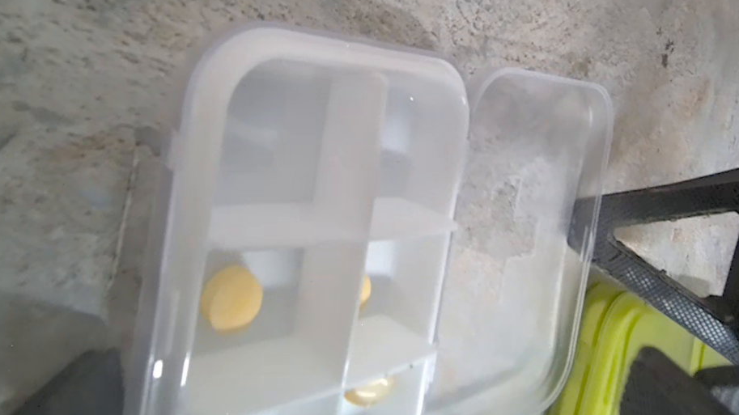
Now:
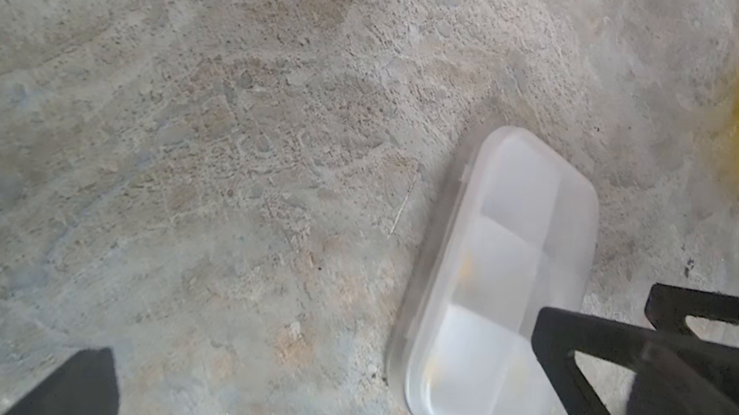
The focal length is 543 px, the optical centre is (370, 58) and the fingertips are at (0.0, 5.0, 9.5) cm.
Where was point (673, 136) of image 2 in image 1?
out of view
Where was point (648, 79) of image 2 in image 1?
out of view
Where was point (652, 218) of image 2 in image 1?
[614, 12]
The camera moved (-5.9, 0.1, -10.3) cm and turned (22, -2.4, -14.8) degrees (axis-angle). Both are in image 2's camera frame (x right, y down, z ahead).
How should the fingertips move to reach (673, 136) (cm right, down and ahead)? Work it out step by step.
Match in image 1: out of view, so can't triangulate
Depth by eye ≈ 28.3 cm
Right of the camera ≈ 15.8 cm
Down from the camera ≈ 3.8 cm
Offset = (right, down, depth) − fingertips = (15.8, 3.8, 28.3) − (0.0, 5.0, 9.5) = (15.8, -1.2, 18.8) cm
If I closed now, would that point be between the fingertips? no
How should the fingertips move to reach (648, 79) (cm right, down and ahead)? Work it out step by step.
Match in image 1: out of view, so can't triangulate
Depth by eye ≈ 27.1 cm
Right of the camera = (x − centre x) × depth / focal length = (648 − 370) × 27.1 / 543 = 13.9 cm
Down from the camera = (y − centre y) × depth / focal length = (79 − 58) × 27.1 / 543 = 1.0 cm
Offset = (right, down, depth) − fingertips = (13.9, 1.0, 27.1) − (0.0, 5.0, 9.5) = (13.9, -4.0, 17.6) cm
If I closed now, would that point be between the fingertips? no
